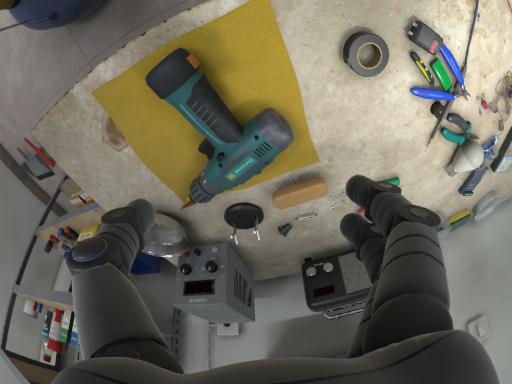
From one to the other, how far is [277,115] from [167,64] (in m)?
0.141

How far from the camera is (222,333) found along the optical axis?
25.44 inches

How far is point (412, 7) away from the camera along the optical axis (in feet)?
0.541

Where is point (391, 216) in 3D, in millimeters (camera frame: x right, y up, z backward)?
(65, -12, -95)

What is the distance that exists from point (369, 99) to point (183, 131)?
269 mm

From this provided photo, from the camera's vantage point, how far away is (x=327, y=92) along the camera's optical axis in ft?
0.877

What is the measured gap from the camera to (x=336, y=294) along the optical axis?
1.681ft

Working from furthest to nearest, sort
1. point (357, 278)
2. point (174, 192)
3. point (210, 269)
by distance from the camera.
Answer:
point (357, 278) → point (210, 269) → point (174, 192)

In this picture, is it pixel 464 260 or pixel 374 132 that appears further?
pixel 464 260

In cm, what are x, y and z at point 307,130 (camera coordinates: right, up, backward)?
(7.4, 8.9, -31.0)

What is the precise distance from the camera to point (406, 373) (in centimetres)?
2.2

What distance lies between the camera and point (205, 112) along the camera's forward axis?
0.769 ft

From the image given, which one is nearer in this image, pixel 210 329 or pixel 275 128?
pixel 275 128

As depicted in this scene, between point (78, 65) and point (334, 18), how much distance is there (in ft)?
3.492

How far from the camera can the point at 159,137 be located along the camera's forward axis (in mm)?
304

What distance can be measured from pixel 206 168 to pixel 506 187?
39.47 inches

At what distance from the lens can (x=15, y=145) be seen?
875mm

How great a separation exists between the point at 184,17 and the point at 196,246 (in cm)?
47.1

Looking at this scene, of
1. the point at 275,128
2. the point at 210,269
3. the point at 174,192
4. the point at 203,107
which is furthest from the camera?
the point at 210,269

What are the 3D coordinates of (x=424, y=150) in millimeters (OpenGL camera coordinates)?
(322, 79, -342)

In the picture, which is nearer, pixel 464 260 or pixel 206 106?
pixel 206 106

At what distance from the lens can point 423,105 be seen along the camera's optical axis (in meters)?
0.272

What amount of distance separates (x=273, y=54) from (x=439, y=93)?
0.259 metres
